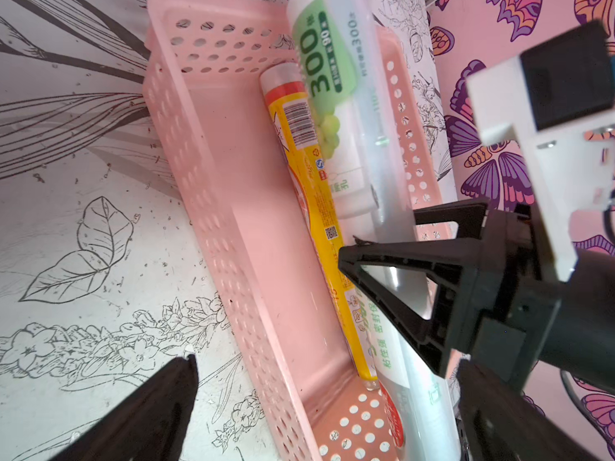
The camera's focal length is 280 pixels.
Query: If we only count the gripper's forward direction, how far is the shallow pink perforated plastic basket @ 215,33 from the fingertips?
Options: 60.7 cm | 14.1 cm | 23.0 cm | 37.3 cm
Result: 14.1 cm
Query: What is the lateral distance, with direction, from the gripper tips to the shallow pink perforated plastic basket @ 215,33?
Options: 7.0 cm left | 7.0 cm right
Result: 7.0 cm left
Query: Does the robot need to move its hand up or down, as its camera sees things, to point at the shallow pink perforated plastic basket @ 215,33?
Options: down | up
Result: up
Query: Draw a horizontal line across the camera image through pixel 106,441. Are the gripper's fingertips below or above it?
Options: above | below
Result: above
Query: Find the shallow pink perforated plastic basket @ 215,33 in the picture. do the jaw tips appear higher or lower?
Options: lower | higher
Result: lower
